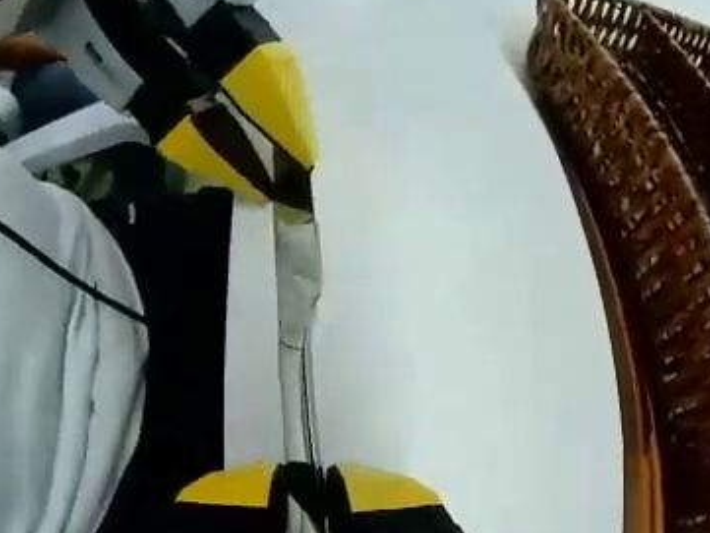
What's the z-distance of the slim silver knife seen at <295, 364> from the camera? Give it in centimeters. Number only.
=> 13.4
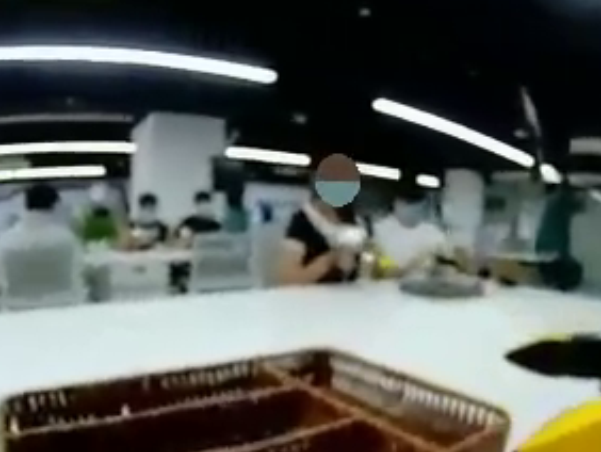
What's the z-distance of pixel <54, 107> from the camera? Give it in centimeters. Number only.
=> 382.9
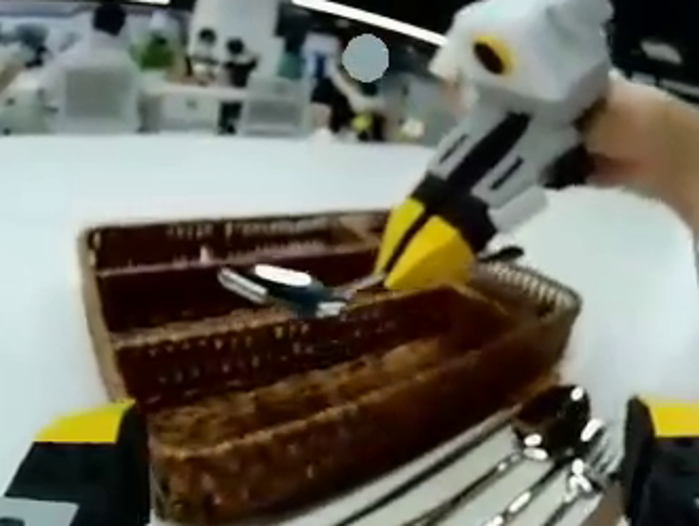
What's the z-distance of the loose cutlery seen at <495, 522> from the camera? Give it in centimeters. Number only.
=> 18.5
